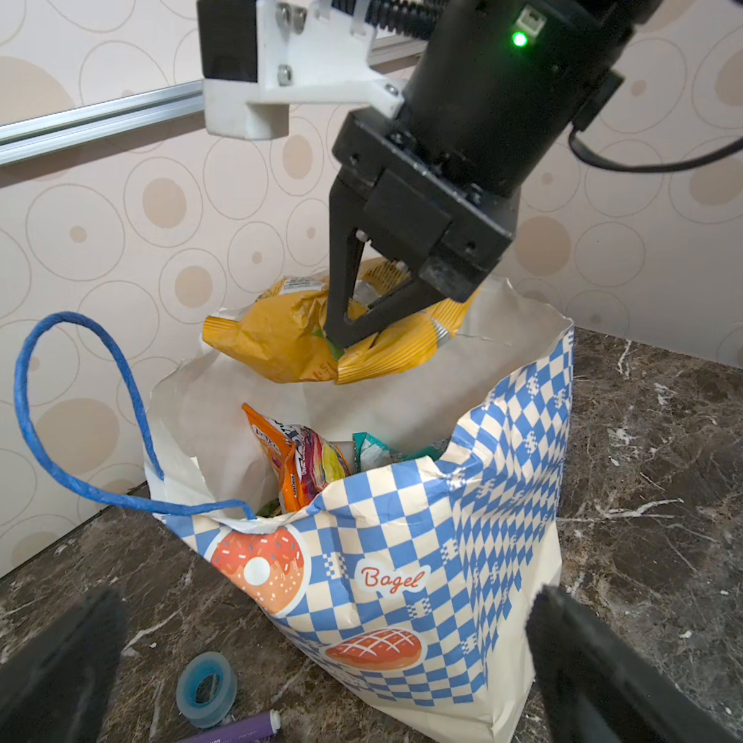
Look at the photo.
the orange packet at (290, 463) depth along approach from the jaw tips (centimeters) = 23.4
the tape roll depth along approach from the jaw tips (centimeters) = 15.5
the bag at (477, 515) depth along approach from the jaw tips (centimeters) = 10.5
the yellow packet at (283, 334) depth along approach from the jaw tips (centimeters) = 15.6
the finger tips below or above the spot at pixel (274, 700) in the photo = above
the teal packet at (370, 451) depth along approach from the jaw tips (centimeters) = 31.6
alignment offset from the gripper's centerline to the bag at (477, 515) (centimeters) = 8.1 to the right, 7.9 down
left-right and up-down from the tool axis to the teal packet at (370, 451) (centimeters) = 4.9 to the right, 19.9 down
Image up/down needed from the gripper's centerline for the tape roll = down
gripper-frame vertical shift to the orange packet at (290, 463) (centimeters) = 14.9 down
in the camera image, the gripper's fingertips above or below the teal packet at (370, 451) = below
